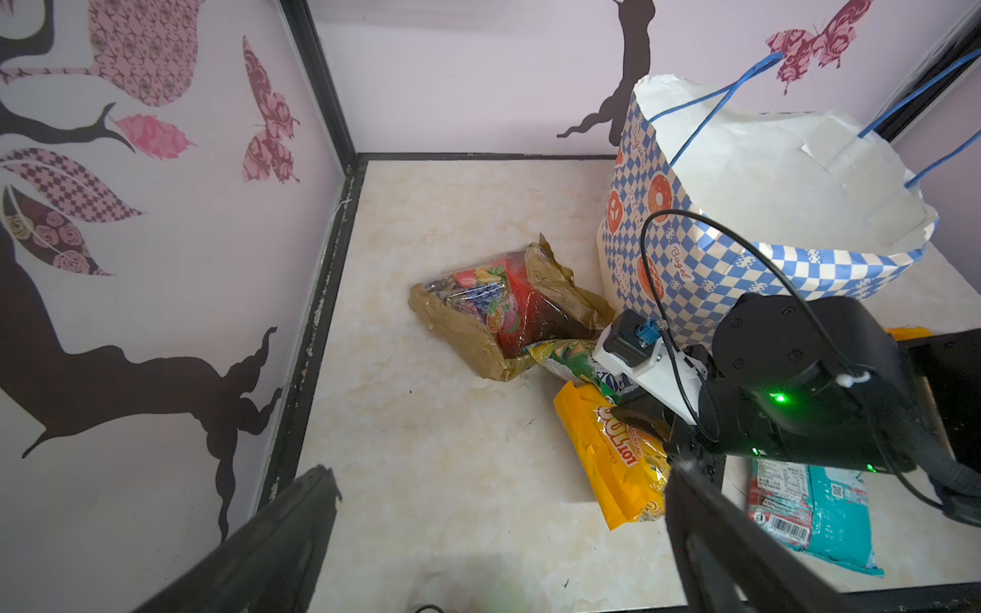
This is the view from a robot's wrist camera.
What is the current distance between the fingertips and the yellow-orange packet at pixel 621,456, in inches? Number only.
Answer:
11.5
